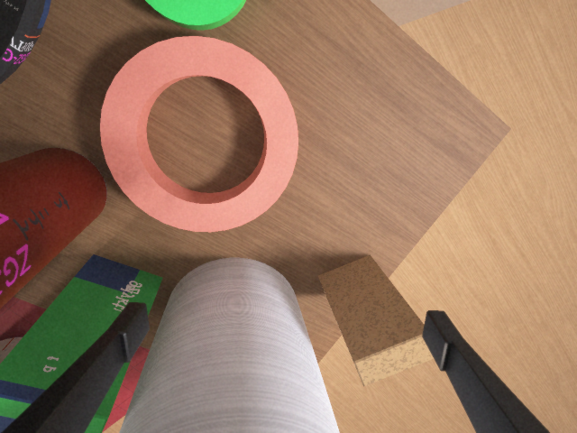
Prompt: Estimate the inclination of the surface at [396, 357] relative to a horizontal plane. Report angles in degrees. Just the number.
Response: 0

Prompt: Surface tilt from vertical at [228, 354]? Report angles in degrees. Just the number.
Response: 1

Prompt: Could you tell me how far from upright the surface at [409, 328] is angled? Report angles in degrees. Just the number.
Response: 0

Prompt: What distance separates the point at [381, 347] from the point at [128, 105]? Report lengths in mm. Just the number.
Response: 196

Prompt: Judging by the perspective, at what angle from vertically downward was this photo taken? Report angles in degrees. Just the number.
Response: 22

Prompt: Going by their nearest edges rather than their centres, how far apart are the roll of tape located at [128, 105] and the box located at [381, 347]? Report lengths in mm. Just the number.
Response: 78

